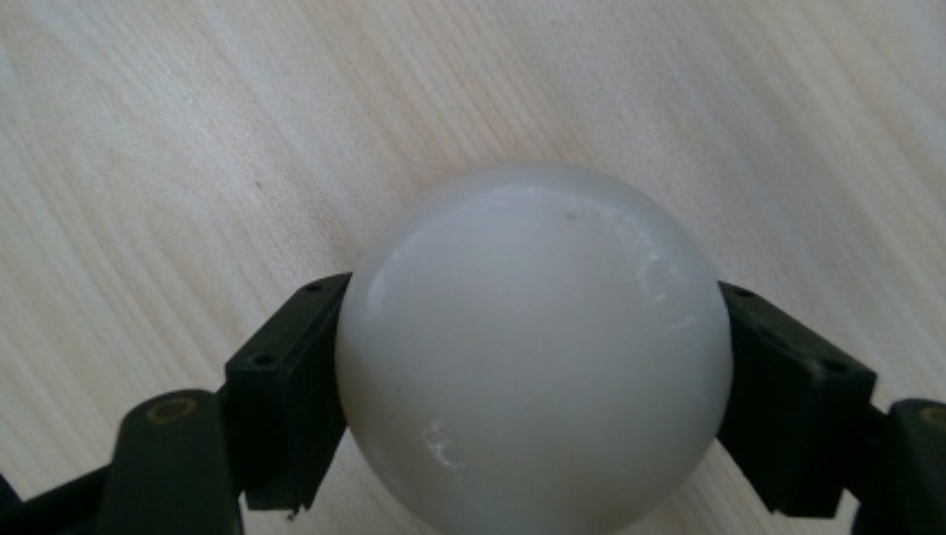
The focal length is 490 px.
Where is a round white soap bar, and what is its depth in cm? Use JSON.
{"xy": [534, 362], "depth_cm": 6.9}
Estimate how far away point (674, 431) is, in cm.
7.2
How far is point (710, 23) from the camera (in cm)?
10.6
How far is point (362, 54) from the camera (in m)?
0.107
